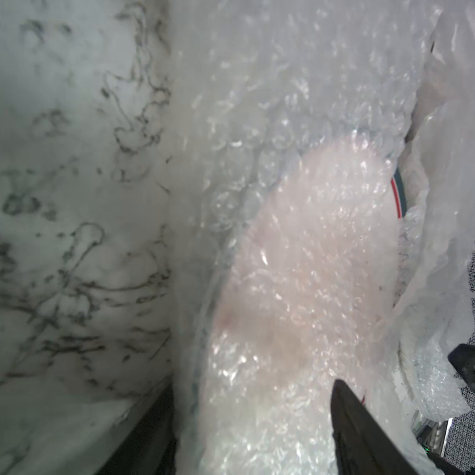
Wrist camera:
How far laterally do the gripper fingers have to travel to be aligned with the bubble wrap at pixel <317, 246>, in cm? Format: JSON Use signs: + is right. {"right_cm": 2.8}
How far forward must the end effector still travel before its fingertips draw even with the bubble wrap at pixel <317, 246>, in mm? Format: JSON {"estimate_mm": 40}
